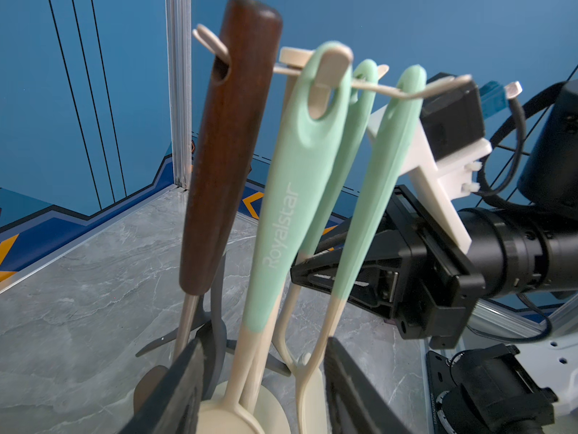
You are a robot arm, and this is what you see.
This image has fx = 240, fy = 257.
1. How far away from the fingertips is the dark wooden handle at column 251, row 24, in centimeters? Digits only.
10.3
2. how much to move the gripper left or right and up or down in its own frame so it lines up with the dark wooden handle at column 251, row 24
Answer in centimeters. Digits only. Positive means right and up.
(-0.4, 10.1)
